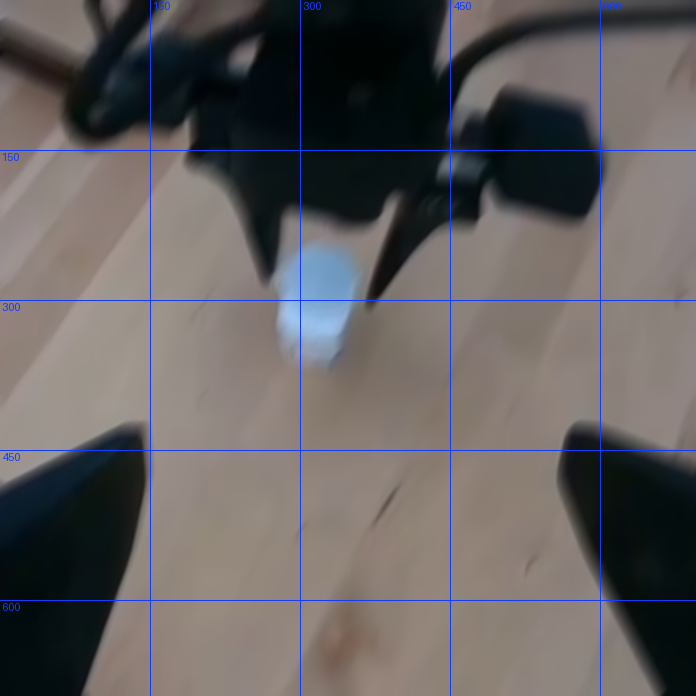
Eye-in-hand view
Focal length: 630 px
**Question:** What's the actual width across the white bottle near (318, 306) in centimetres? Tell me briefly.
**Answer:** Best guess: 4.0 cm.

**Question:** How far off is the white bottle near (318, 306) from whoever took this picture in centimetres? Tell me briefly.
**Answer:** It's about 32.4 cm away.

